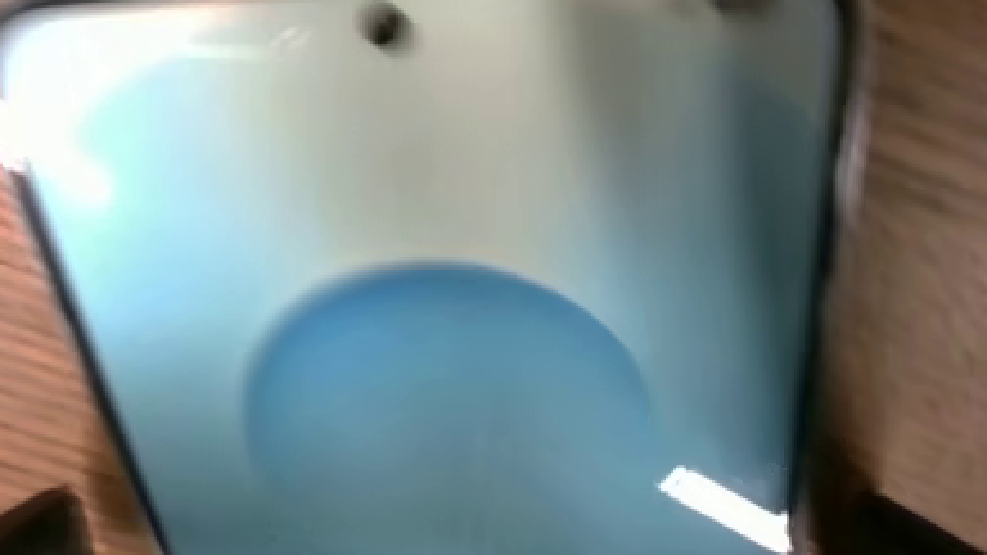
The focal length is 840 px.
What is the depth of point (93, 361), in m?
0.089
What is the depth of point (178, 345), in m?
0.086
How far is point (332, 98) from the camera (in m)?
0.073
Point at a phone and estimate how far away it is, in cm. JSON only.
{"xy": [433, 173], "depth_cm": 7.6}
